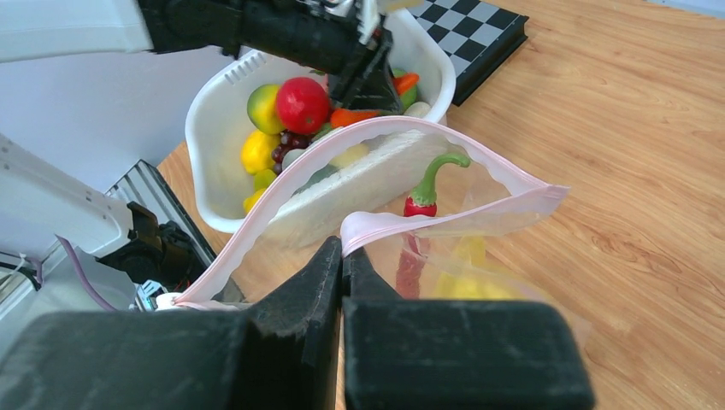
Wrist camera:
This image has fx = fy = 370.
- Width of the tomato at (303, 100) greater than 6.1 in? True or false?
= false
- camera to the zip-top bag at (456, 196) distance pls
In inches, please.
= 19.3
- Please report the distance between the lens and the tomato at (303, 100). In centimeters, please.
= 49.7
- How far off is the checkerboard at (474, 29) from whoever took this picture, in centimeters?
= 55.7
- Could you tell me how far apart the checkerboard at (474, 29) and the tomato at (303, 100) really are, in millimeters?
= 289
